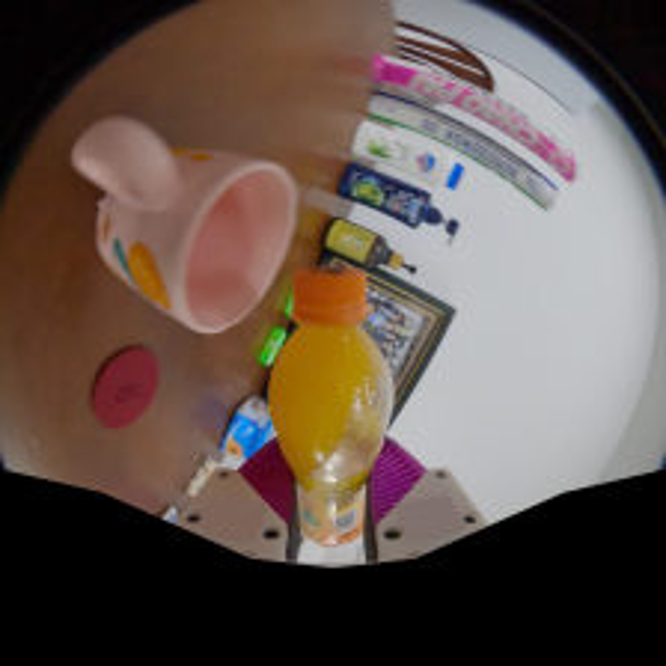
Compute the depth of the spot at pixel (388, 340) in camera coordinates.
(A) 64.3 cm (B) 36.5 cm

(A) 64.3 cm

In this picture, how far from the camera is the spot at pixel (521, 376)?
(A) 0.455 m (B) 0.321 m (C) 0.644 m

(C) 0.644 m

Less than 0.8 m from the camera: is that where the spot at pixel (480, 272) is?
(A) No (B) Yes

(B) Yes

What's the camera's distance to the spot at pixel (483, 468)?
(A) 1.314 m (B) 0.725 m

(B) 0.725 m

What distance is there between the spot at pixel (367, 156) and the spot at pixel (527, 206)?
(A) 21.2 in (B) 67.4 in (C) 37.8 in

(A) 21.2 in

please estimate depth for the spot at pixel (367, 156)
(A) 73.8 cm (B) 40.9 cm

(B) 40.9 cm

